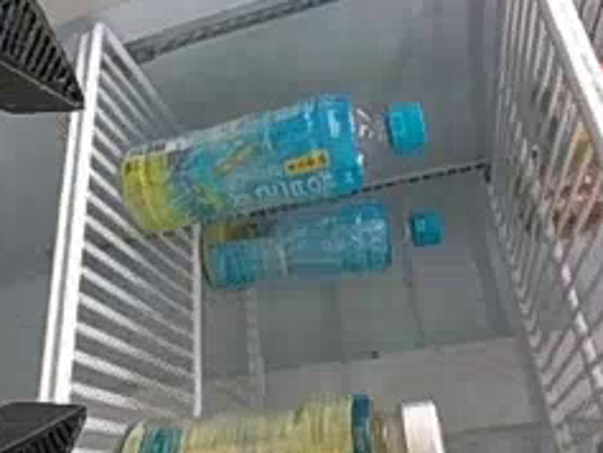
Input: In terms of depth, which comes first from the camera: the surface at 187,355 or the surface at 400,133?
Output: surface at 400,133
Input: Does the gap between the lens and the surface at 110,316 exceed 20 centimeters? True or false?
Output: true
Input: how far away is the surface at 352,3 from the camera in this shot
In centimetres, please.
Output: 41.7
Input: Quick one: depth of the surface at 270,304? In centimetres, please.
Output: 65.1
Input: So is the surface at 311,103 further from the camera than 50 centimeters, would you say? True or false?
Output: false
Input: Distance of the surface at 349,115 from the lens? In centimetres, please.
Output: 35.4
